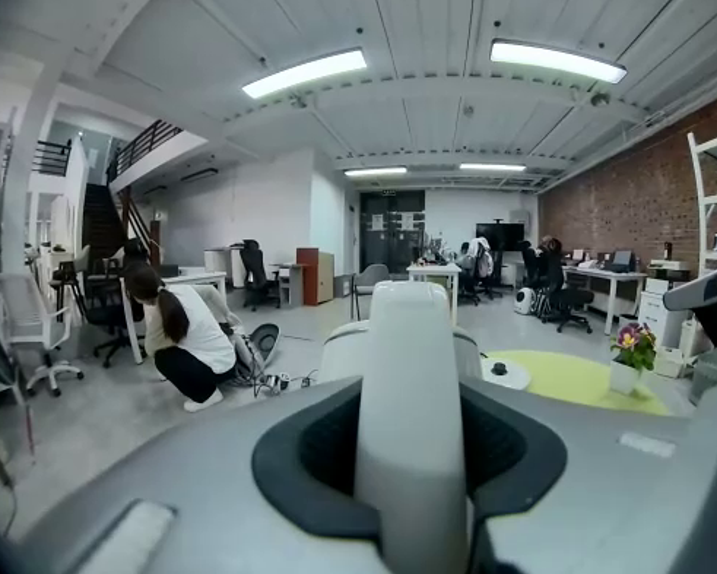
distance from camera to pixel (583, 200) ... 7.8 feet
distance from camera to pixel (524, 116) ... 6.1 feet
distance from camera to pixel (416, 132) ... 9.2 feet
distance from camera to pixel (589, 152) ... 6.7 feet
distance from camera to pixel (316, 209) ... 12.2 feet
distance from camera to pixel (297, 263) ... 12.2 feet
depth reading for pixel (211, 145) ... 9.1 feet
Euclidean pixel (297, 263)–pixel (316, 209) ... 3.2 feet
